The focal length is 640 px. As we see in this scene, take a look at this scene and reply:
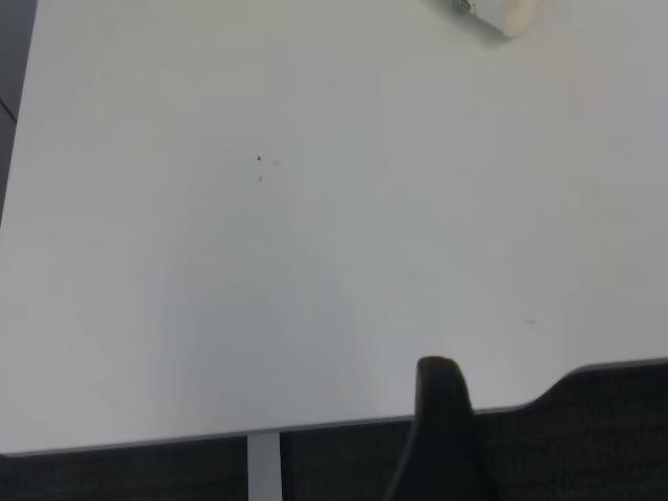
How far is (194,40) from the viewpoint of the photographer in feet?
2.054

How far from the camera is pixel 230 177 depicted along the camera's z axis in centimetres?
55.5

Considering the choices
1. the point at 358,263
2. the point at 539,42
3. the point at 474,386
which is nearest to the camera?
the point at 474,386

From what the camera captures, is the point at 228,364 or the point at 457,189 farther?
the point at 457,189

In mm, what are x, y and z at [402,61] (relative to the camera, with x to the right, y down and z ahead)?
(58, -187, 609)

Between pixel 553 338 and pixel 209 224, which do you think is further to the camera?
pixel 209 224

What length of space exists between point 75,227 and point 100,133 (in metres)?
0.097

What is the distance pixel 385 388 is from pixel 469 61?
0.326m

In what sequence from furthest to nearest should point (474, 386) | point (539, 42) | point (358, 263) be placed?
point (539, 42) → point (358, 263) → point (474, 386)

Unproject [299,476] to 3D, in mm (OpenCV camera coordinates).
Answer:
(-84, 434, 1277)

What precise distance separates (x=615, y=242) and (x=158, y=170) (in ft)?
1.271

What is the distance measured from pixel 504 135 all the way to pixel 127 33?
1.231 feet

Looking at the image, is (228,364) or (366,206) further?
(366,206)

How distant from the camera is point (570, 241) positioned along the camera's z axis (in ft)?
1.707

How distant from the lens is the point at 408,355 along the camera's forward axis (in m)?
0.480

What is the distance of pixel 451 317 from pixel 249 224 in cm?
18.2

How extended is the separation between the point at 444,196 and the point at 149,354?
0.884 feet

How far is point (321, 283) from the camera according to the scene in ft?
1.667

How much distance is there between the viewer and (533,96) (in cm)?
58.6

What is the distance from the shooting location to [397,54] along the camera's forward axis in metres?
0.612

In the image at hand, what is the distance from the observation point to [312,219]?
1.754ft

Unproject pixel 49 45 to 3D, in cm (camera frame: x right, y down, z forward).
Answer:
(-28.3, -20.7, 62.7)

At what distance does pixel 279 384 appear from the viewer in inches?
18.60
